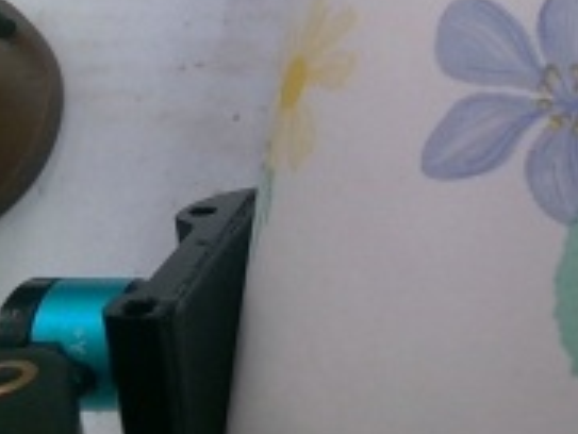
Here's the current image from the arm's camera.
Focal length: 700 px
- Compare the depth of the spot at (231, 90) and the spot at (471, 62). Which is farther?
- Comparing the spot at (471, 62) and the spot at (231, 90), the more distant object is the spot at (231, 90).
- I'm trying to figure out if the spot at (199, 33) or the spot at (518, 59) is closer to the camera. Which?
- Depth-wise, of the spot at (199, 33) and the spot at (518, 59), the nearer is the spot at (518, 59).
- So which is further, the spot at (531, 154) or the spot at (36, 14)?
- Between the spot at (531, 154) and the spot at (36, 14), the one lying at greater depth is the spot at (36, 14).
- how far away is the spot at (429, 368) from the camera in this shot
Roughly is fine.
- The distance between the camera and the spot at (429, 368) comes out to 7 cm.
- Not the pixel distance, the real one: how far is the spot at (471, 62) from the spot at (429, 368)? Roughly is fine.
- Straight-line distance, the spot at (471, 62) to the spot at (429, 368): 3 cm.
